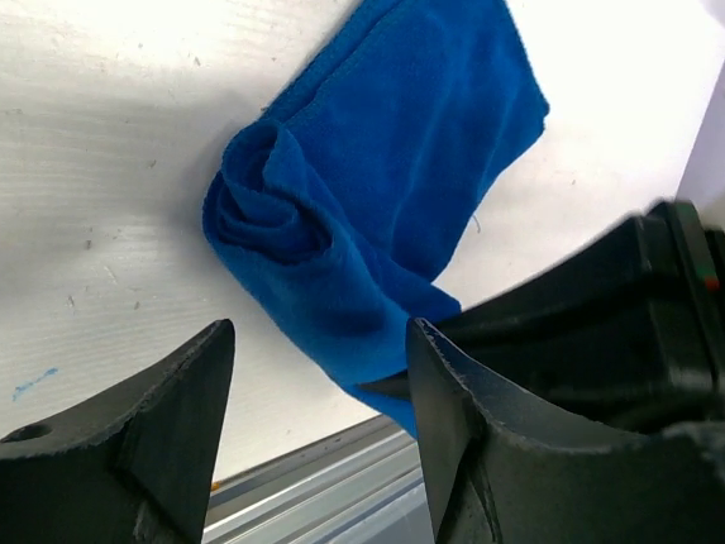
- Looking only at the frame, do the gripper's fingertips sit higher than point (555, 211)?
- no
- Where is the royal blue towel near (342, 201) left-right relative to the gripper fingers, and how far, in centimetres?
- 0.6 centimetres to the right
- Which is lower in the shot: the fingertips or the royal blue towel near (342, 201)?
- the fingertips
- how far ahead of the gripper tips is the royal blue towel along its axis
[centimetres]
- approximately 8.5 centimetres
